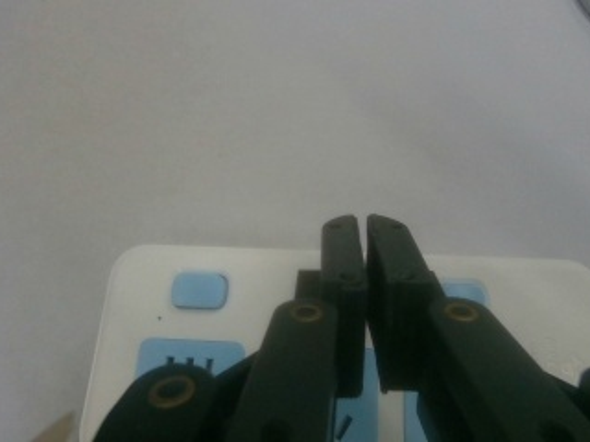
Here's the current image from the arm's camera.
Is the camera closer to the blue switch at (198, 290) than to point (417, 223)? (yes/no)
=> yes
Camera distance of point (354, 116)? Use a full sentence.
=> The camera sees point (354, 116) at a depth of 183 millimeters.
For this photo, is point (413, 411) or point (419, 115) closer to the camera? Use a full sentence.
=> For point (413, 411) versus point (419, 115), closer to the camera is point (413, 411).
